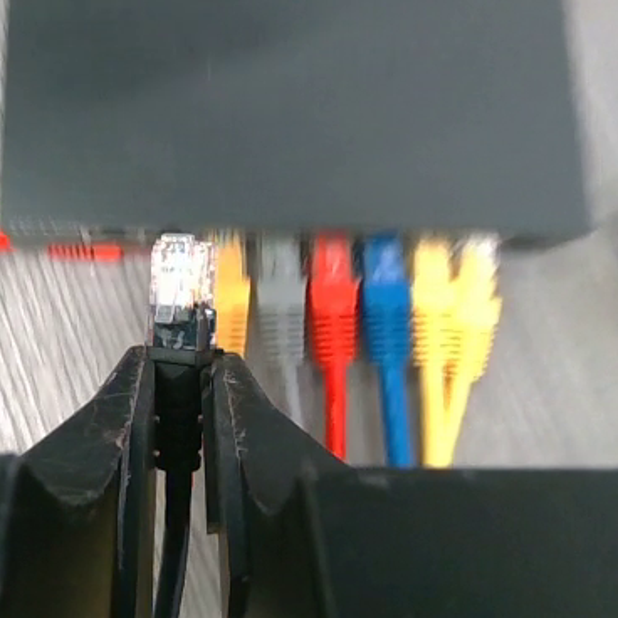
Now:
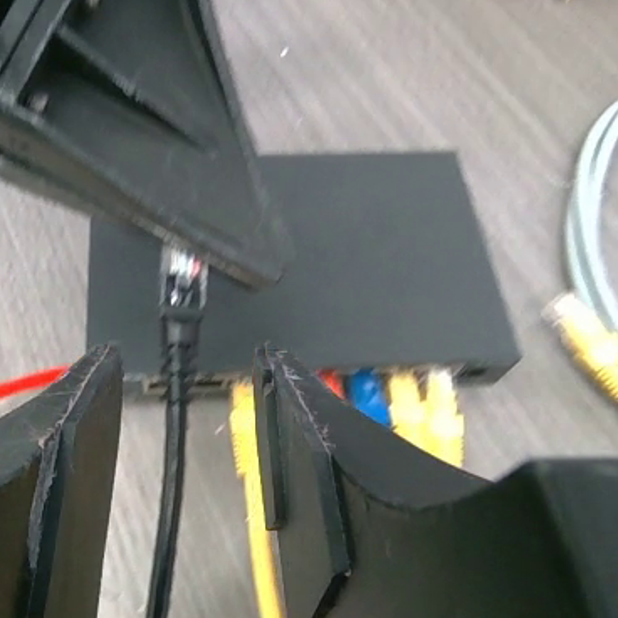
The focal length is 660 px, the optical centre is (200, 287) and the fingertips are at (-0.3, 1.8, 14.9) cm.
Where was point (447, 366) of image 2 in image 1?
[492, 233]
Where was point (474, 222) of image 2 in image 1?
[559, 45]
